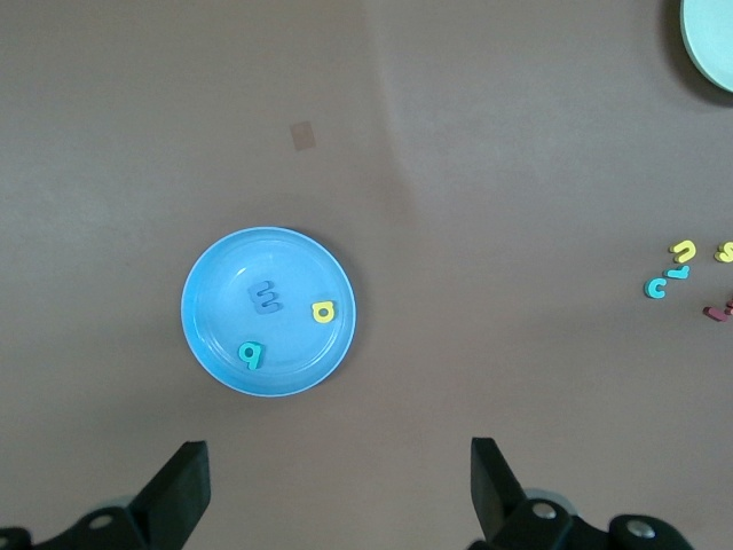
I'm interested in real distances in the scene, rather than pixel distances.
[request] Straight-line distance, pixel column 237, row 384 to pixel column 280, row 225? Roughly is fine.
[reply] Somewhere around 19 cm.
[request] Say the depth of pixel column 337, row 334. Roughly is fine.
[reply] I'd estimate 53 cm.
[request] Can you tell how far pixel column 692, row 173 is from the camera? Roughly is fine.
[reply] 52 cm, roughly.
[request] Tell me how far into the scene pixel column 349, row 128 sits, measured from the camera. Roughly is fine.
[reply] 50 cm, roughly.
